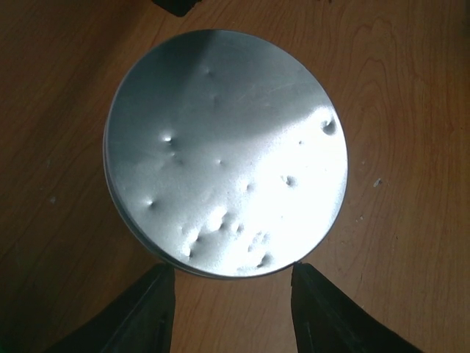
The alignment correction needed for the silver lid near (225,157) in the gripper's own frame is 0.003 m to the left and 0.039 m up.
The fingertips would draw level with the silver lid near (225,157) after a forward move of 0.012 m.
